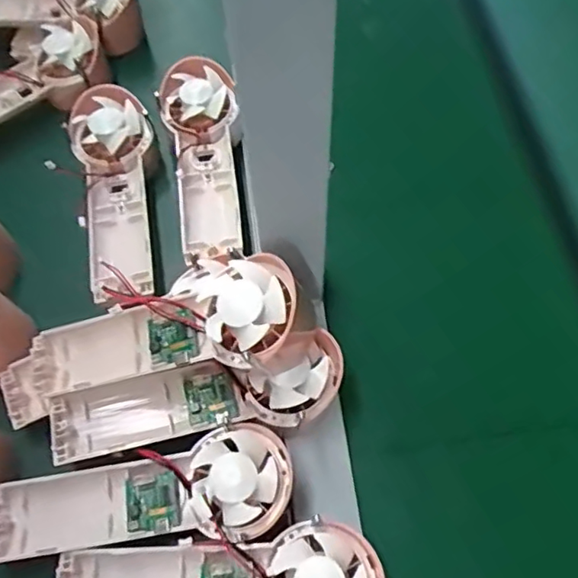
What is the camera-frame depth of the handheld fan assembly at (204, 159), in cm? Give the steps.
Edges: (189, 56), (222, 254)
Actual size across the line of sight ≈ 15.3 cm
Apparent size = √((222 − 189)² + (254 − 56)²) = 201 px
Focal length ≈ 580 px
Distance from the camera = focal length × actual size ÷ apparent size = 580 × 15.3 ÷ 201 = 44.1 cm
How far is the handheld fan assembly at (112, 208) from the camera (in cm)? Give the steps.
Edges: (109, 84), (139, 293)
Actual size across the line of sight ≈ 15.4 cm
Apparent size = √((139 − 109)² + (293 − 84)²) = 211 px
Distance from the camera = focal length × actual size ÷ apparent size = 580 × 15.4 ÷ 211 = 42.3 cm
